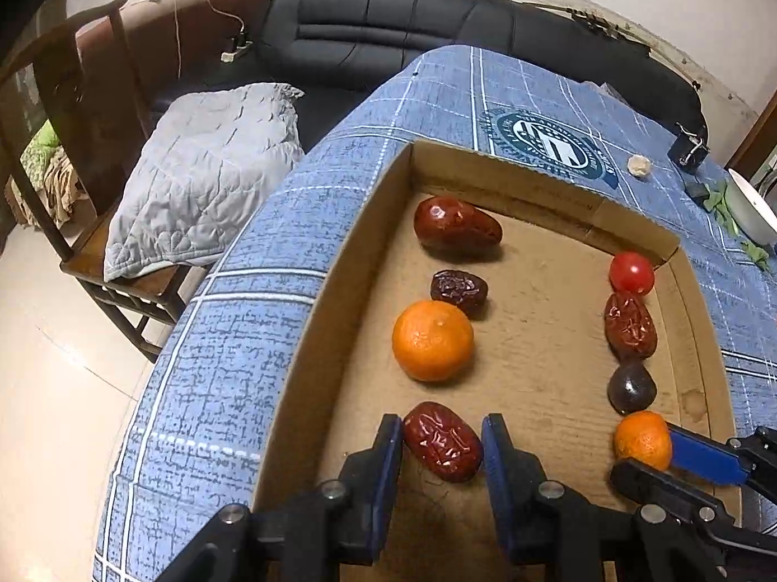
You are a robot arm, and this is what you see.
The wrinkled red date near <443, 442> — real length? 3.1 centimetres
which of the shallow cardboard tray near <312, 341> and the dark date near <460, 291> does the camera see from farther away the dark date
Is the breadth of the wrinkled red date near <443, 442> smaller than 5 centimetres? Answer yes or no. yes
What's the spatial distance between the large red date near <456, 225> and the black clip near <689, 148>? 47.6 centimetres
